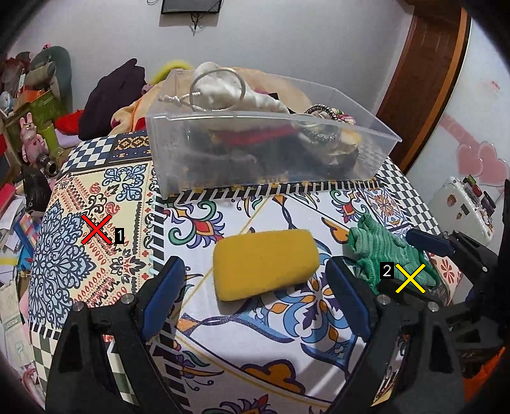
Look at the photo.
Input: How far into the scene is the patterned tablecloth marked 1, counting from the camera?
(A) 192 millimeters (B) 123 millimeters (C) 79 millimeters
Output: (B) 123 millimeters
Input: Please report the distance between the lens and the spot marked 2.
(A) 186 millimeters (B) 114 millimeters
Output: (B) 114 millimeters
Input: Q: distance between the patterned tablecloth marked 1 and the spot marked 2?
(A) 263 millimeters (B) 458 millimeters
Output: (A) 263 millimeters
